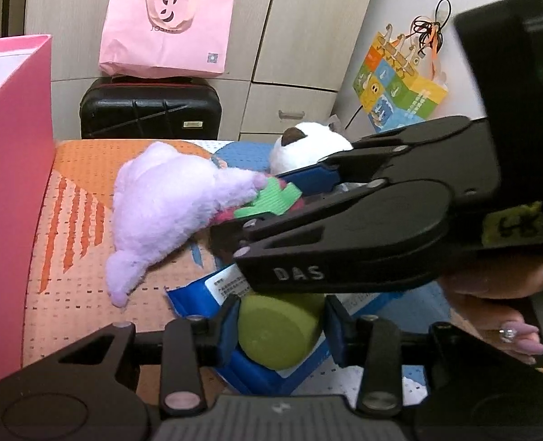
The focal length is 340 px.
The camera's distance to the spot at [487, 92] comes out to two inches.
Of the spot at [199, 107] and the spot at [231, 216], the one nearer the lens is the spot at [231, 216].
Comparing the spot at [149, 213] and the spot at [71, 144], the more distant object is the spot at [71, 144].
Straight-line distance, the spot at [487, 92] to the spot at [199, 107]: thirty inches.
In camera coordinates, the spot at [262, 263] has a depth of five inches.
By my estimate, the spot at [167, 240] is seven inches from the camera.
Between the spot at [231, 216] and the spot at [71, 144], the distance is eight inches.
